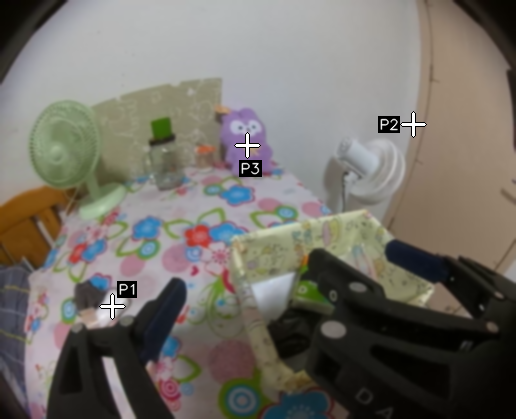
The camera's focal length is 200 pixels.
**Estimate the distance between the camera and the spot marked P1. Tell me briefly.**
20.4 cm, roughly.

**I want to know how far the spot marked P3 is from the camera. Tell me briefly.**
50.6 cm or so.

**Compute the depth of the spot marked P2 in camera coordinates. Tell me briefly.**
The spot marked P2 sits about 76.4 cm away.

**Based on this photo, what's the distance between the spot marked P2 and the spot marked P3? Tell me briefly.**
About 101.3 cm, straight-line.

